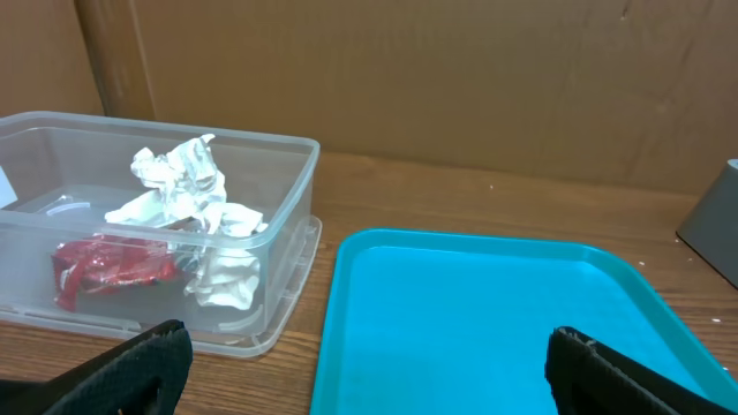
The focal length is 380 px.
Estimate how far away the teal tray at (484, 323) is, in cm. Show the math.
Actual size: about 30.6 cm
Edge pixels: (325, 321), (682, 321)
Size in the image = 682 - 325 = 357 px
Distance from the camera = focal length * actual size / size in the image = 380 * 30.6 / 357 = 32.6 cm
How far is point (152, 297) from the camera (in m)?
0.266
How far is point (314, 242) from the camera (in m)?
0.391
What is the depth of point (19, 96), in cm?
50.9
